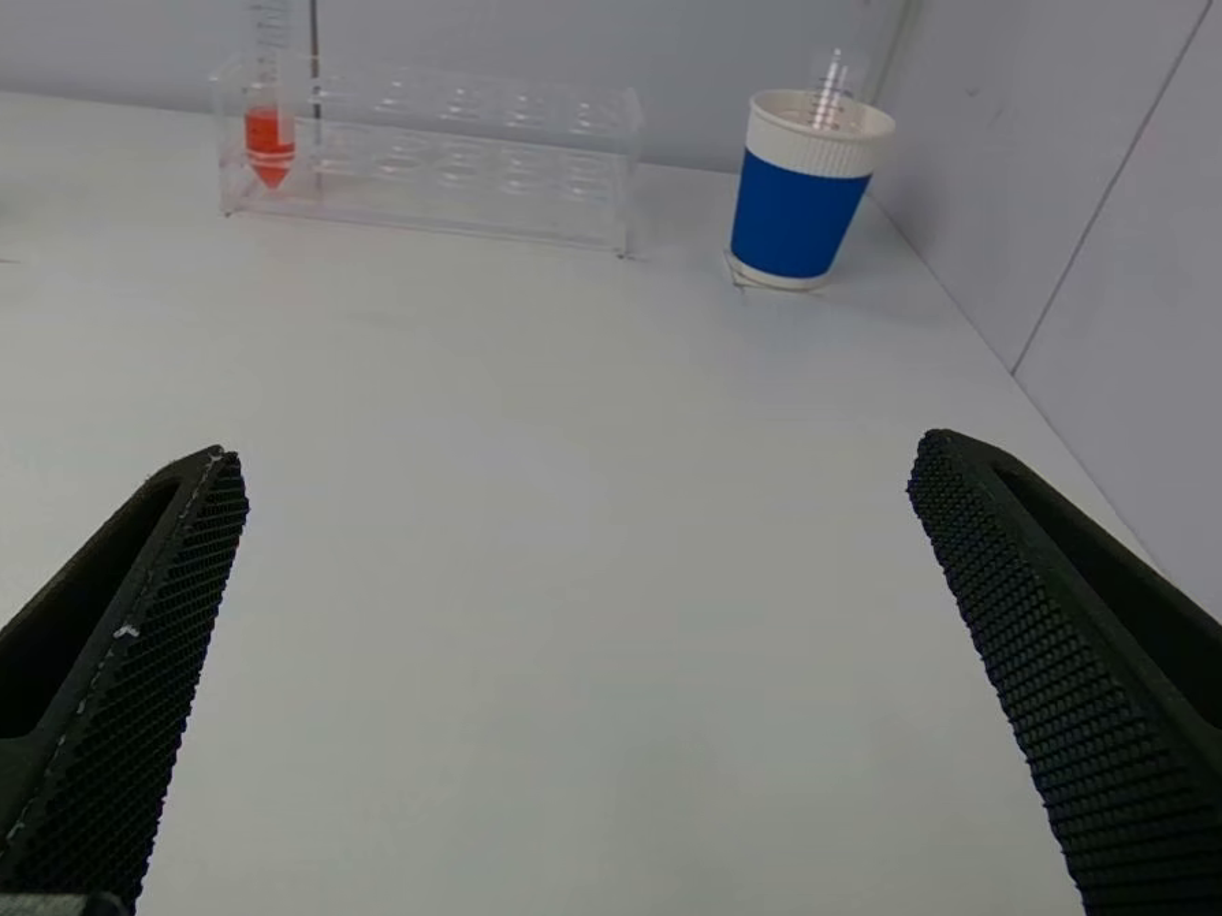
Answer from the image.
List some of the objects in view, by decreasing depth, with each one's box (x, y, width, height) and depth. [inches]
- clear plastic tube: [800, 48, 67, 85]; 24.6 in
- clear plastic tube rack: [213, 49, 429, 207]; 23.0 in
- tube with red liquid: [245, 0, 50, 189]; 19.5 in
- blue and white paper cup: [729, 90, 165, 200]; 18.0 in

